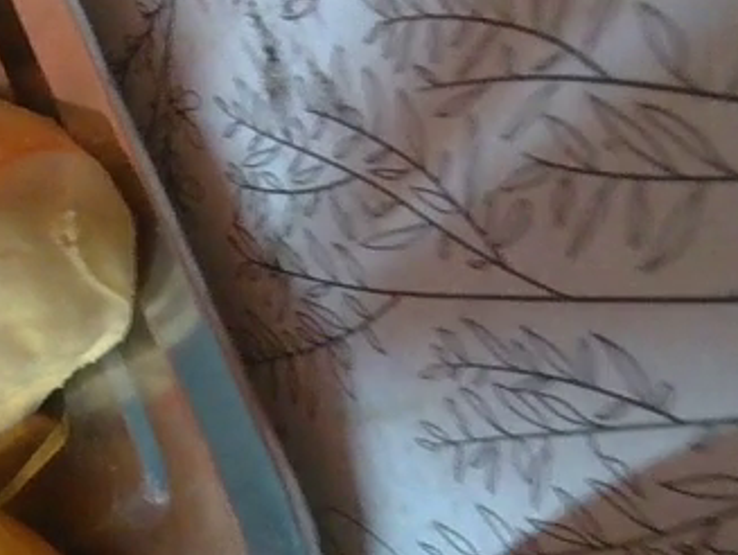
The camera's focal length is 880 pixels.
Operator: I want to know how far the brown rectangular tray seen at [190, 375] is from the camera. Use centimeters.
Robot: 11.1 cm
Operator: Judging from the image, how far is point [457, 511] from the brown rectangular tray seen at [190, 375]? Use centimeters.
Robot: 3.8 cm
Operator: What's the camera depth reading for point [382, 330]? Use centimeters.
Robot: 10.0 cm
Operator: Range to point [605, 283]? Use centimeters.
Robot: 8.0 cm
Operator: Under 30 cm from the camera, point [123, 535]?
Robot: Yes
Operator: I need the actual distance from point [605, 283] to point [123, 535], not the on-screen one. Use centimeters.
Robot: 10.8 cm
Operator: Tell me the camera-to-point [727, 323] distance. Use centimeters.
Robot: 7.3 cm
